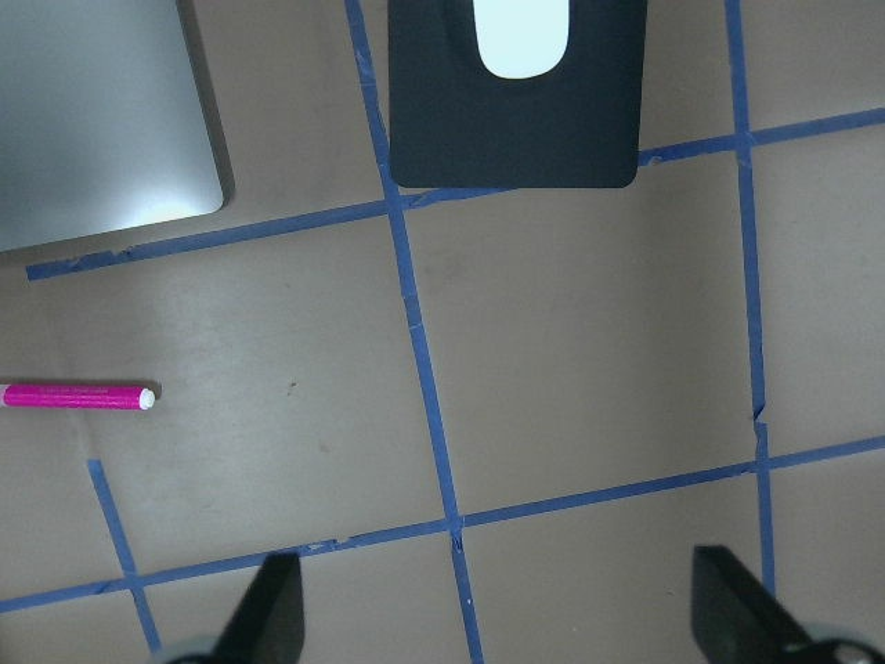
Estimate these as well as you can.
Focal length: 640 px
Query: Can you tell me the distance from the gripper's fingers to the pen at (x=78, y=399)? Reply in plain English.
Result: approx 0.388 m
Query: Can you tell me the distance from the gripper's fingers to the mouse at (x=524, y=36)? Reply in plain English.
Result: approx 0.335 m
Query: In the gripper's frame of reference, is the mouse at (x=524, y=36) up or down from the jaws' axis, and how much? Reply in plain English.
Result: Shift 0.217 m up.
